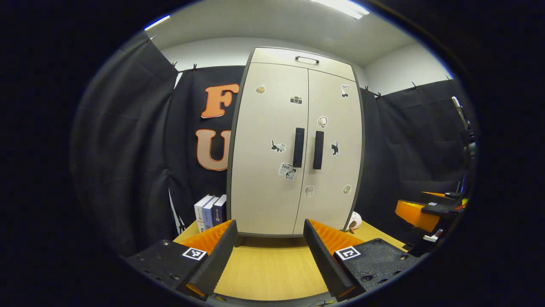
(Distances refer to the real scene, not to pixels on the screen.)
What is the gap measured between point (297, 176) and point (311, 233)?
0.368m

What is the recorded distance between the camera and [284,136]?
0.477 metres

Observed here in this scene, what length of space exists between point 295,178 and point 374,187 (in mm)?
918

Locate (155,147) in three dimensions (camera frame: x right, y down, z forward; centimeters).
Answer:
(-86.3, -6.3, 74.7)

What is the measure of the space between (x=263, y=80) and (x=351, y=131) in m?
0.434

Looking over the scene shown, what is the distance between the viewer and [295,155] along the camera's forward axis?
1.460 feet

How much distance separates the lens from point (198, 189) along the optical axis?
0.902m

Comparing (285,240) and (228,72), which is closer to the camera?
(285,240)

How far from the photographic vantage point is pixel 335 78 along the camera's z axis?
49.2cm

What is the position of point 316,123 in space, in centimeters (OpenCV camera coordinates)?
(17.1, -13.4, 48.4)

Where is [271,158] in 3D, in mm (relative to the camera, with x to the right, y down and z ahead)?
(1, 13, 475)

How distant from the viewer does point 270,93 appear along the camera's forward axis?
1.555ft

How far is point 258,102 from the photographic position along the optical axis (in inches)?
18.54

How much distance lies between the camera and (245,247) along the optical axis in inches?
19.75

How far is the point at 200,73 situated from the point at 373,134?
159.7cm

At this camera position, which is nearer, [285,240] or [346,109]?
[346,109]

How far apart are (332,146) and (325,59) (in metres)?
0.514

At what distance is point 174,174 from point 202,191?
0.274 metres

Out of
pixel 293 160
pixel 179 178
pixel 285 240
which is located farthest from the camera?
pixel 179 178

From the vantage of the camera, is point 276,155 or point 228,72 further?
point 228,72

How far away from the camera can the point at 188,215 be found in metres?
0.905

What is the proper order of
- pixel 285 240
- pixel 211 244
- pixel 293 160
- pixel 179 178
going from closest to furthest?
1. pixel 211 244
2. pixel 293 160
3. pixel 285 240
4. pixel 179 178

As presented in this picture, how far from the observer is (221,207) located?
470mm
